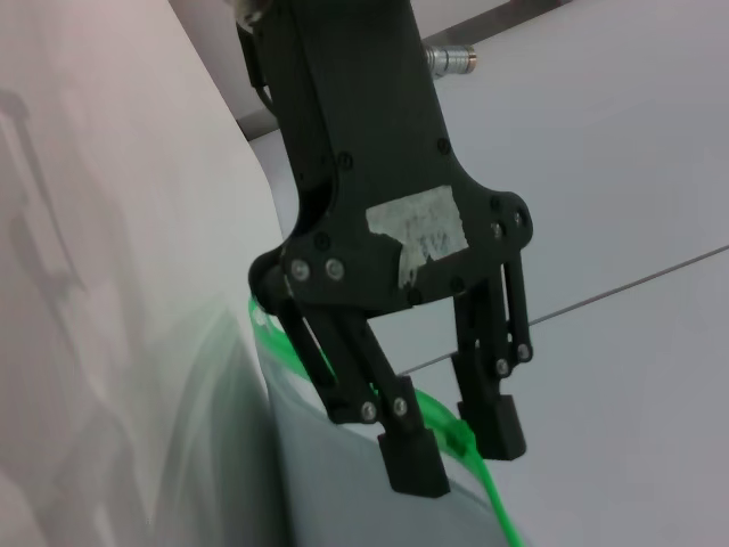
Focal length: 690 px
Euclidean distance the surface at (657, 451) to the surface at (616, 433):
3.0 cm
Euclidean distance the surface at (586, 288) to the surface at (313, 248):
45.3 cm
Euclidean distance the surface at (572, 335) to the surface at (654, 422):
9.1 cm
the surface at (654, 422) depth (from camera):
51.4 cm
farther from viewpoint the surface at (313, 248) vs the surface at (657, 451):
the surface at (657, 451)
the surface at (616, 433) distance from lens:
51.7 cm
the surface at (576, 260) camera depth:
60.3 cm
